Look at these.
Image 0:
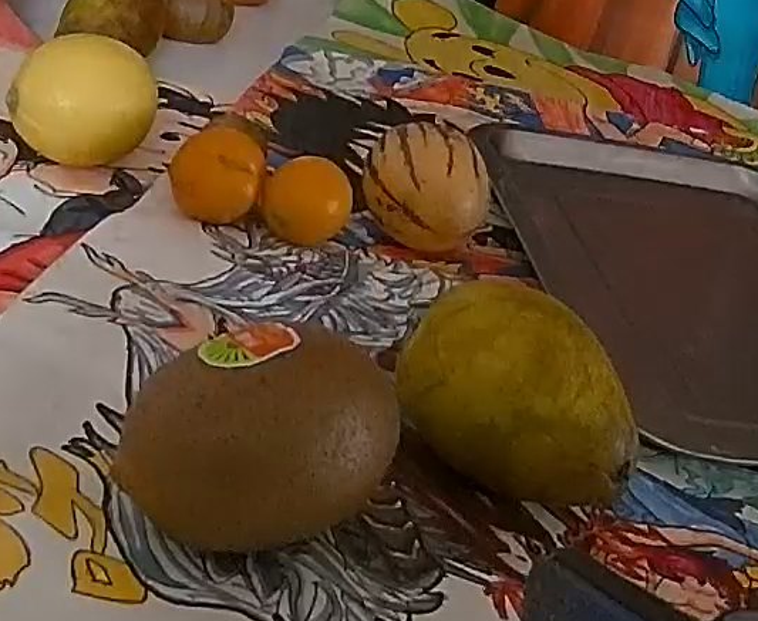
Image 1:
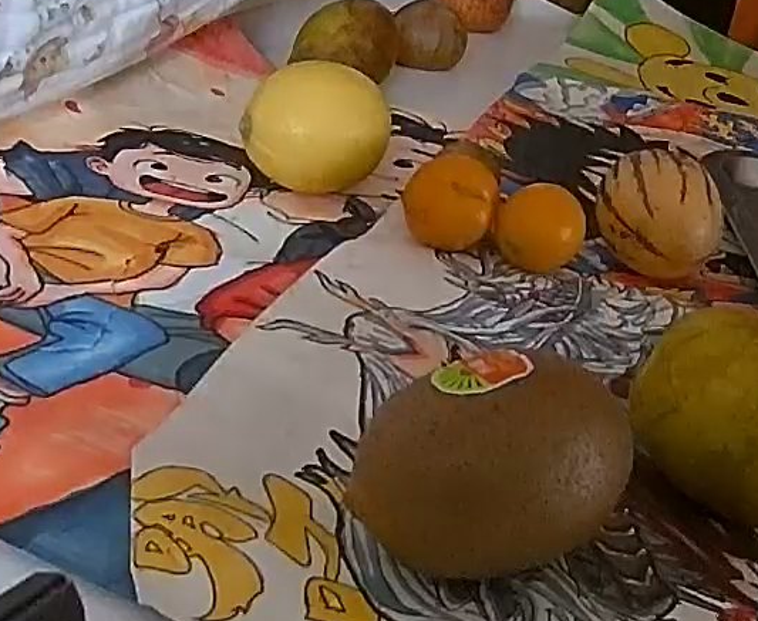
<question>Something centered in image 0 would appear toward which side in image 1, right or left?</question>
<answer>Right.</answer>
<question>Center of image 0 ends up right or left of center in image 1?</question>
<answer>Right.</answer>
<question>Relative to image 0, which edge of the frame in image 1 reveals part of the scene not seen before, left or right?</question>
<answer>Left.</answer>
